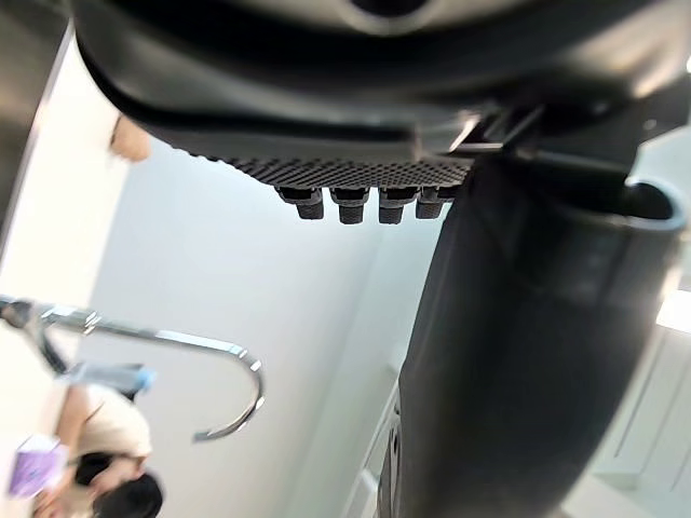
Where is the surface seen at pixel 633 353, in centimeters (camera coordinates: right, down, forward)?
(4.0, 1.1, 4.7)

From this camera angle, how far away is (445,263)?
0.197ft

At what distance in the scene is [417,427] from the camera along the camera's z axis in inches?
2.59

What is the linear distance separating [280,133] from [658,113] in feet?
0.181

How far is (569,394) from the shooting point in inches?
1.95

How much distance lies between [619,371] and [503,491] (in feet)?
0.097

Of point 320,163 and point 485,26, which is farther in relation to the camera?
point 320,163

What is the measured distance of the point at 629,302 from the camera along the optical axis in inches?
1.75

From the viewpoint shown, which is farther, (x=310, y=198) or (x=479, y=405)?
(x=310, y=198)

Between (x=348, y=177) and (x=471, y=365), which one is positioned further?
(x=348, y=177)

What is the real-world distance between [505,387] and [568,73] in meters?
0.045

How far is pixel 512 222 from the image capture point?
0.047 meters

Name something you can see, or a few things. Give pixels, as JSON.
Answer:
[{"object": "faucet", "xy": [162, 335]}]

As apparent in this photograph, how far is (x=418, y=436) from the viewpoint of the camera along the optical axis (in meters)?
0.066

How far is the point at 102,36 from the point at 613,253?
2.86 inches

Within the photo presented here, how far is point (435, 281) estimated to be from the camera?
0.064 meters

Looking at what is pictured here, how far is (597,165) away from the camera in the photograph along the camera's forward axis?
4.5 cm

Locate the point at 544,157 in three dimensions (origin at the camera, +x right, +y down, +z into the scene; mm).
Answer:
(26, -17, 45)
